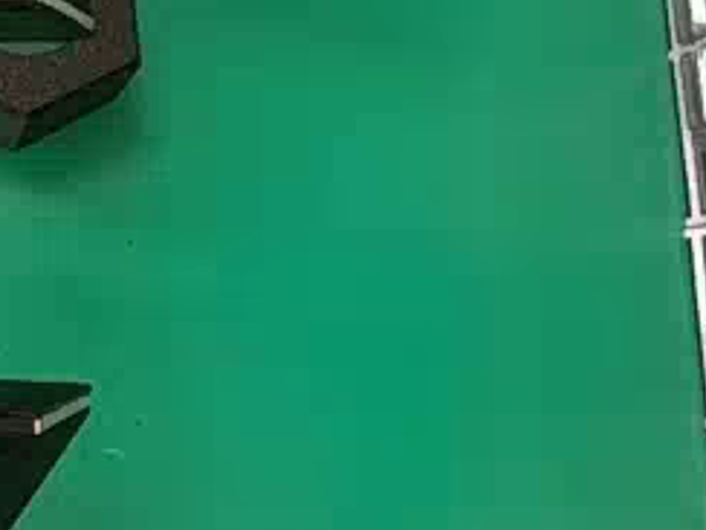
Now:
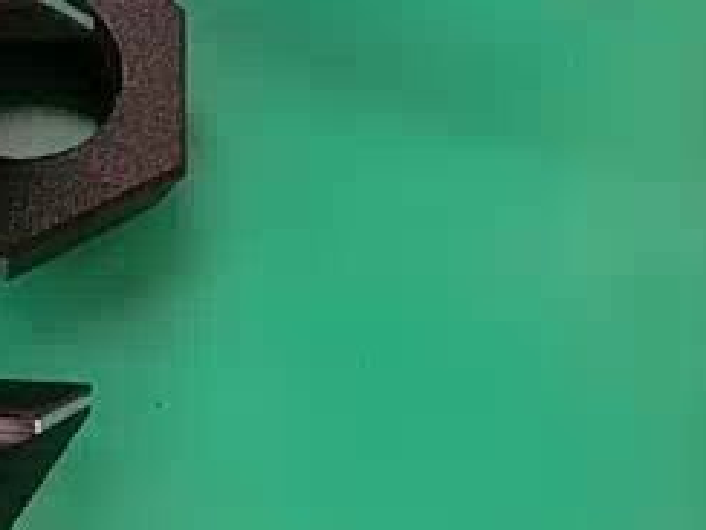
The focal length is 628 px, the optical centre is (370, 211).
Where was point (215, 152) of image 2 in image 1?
[160, 59]
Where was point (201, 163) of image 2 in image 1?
[150, 65]
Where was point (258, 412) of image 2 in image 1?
[209, 249]
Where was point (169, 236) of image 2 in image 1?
[131, 122]
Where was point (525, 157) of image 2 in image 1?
[403, 62]
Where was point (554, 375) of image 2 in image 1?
[431, 227]
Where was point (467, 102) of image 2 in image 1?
[355, 19]
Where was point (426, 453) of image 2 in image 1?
[336, 280]
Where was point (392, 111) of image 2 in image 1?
[295, 27]
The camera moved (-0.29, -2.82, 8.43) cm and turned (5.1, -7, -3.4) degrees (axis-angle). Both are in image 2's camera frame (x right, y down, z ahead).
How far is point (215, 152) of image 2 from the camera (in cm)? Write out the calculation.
Match in image 1: (160, 59)
Lens distortion: small
Corrected for the turn = (160, 59) rotated by (-5.1, 7, 3.4) degrees = (252, 112)
Parallax in y = 112 − 152 = -40 px
Pixels from centre = 112 − 211 = -99 px
Depth = (focal length × move down − pixels from centre × move ahead) ÷ parallax = (628 × (-2.82) − (-99) × 8.43) ÷ (-40) = (-1770.96 − (-834.57)) ÷ (-40) = -936.39 ÷ (-40) = 23.4 cm
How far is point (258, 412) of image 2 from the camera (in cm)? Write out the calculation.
Match in image 1: (209, 249)
Lens distortion: small
Corrected for the turn = (209, 249) rotated by (-5.1, 7, 3.4) degrees = (284, 297)
Parallax in y = 297 − 412 = -115 px
Pixels from centre = 297 − 211 = 86 px
Depth = (focal length × move down − pixels from centre × move ahead) ÷ parallax = (628 × (-2.82) − 86 × 8.43) ÷ (-115) = (-1770.96 − 724.98) ÷ (-115) = -2495.94 ÷ (-115) = 21.7 cm
